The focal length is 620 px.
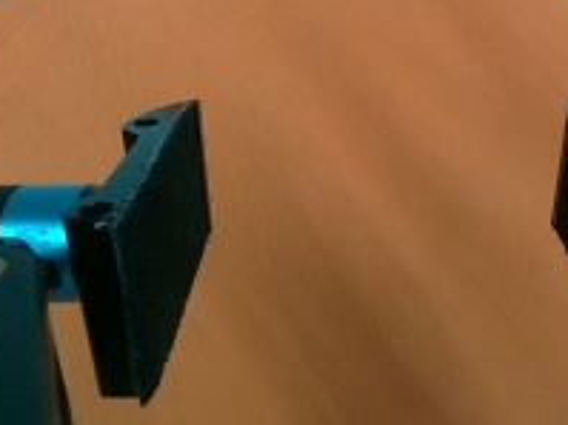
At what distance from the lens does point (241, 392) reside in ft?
0.483

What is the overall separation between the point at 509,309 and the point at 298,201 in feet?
0.188

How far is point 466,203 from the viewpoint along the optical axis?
0.147m

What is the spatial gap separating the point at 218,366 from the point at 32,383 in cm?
9.6

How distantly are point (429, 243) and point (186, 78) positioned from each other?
0.084 metres

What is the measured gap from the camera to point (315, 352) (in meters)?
0.146

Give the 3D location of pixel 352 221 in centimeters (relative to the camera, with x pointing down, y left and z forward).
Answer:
(0.2, -1.7, 15.3)

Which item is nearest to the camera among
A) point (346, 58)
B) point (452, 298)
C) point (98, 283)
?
point (98, 283)

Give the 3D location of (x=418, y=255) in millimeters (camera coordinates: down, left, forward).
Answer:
(10, -32, 145)

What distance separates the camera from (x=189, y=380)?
0.151 meters

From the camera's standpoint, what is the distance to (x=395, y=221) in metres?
0.150

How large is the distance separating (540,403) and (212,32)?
0.432 feet

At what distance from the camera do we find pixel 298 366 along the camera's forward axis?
14.6 centimetres

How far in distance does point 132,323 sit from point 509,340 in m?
0.093

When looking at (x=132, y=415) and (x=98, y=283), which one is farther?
(x=132, y=415)

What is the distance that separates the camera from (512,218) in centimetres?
14.4

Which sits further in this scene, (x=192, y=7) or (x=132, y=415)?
(x=192, y=7)

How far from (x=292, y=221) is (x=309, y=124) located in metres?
0.028

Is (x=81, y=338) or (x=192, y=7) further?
(x=192, y=7)

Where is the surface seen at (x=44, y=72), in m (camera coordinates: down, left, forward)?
(-0.042, 0.071, 0.190)

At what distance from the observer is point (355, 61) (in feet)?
0.555

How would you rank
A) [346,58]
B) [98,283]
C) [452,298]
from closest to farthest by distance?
[98,283]
[452,298]
[346,58]

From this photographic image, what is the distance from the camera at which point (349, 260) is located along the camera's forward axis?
150 millimetres
